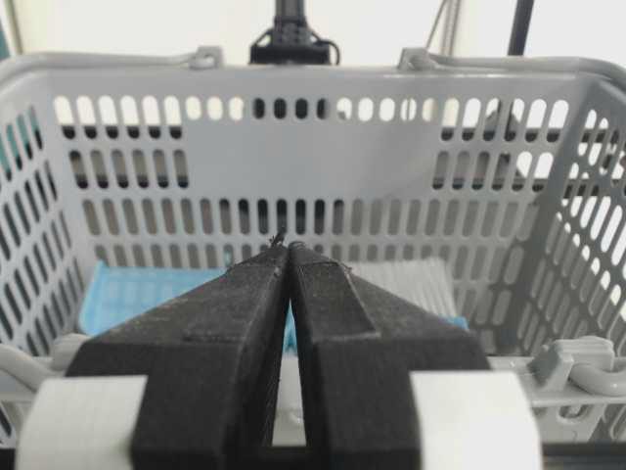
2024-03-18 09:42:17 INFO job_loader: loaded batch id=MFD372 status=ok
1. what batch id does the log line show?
the batch id is MFD372
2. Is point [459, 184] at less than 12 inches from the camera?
no
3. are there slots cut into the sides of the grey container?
yes, its sides are covered in rows of slots.
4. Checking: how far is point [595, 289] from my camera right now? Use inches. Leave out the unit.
17
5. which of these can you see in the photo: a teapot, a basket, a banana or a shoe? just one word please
basket
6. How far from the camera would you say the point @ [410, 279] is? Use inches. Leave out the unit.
20
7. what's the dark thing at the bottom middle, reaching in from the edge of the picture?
it's the gripper, with its two black fingers close together.
